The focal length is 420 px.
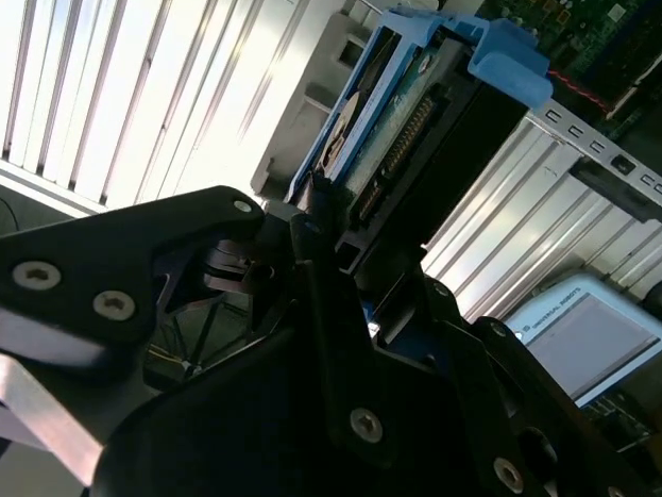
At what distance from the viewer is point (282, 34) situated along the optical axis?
0.431 metres

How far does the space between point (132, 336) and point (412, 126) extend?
8.6 cm

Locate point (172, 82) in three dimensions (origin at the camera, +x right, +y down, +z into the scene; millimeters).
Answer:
(-174, -182, 458)

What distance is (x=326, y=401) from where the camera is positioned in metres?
0.066

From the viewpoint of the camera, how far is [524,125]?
0.475 metres

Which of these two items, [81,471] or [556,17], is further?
[556,17]

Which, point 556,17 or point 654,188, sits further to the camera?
point 556,17

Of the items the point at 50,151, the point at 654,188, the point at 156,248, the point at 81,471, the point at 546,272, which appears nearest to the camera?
the point at 81,471

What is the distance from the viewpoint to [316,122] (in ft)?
1.533

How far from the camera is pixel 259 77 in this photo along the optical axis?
45.3cm

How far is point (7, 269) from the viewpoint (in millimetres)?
65

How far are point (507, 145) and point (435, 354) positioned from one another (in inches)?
17.82

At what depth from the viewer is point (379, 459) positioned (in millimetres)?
62

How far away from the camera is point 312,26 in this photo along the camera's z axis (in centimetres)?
42.6

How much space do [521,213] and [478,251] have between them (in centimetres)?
7.2

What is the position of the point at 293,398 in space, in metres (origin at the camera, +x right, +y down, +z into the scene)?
(-0.006, 0.026, 0.072)

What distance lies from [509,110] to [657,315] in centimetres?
66.5

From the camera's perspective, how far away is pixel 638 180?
1.057 feet

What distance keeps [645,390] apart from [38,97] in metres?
2.433

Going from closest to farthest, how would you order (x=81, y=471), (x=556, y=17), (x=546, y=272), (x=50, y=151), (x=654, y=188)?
1. (x=81, y=471)
2. (x=654, y=188)
3. (x=556, y=17)
4. (x=50, y=151)
5. (x=546, y=272)

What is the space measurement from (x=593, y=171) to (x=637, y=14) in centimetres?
18.1

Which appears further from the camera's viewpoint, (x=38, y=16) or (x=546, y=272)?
(x=546, y=272)

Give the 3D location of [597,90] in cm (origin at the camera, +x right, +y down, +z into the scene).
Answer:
(25.5, -15.1, 40.0)
